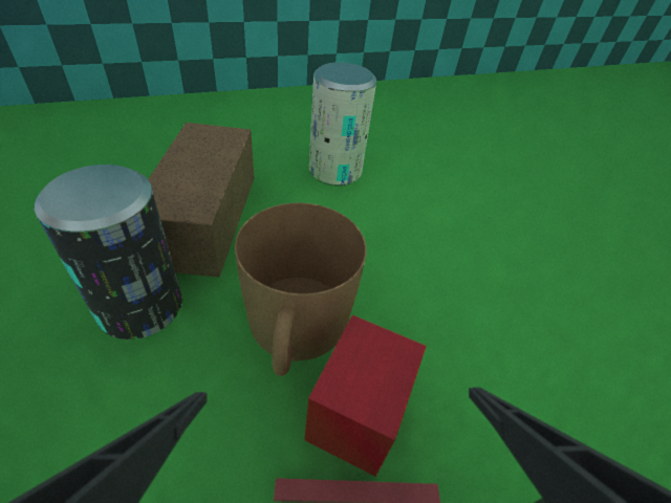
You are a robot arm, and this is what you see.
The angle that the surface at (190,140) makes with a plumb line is 90 degrees.
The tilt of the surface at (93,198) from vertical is 90 degrees.
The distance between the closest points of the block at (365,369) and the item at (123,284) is 14 cm.
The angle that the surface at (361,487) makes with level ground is 0 degrees.
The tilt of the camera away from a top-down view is 45 degrees.
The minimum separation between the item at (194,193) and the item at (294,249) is 4 cm.
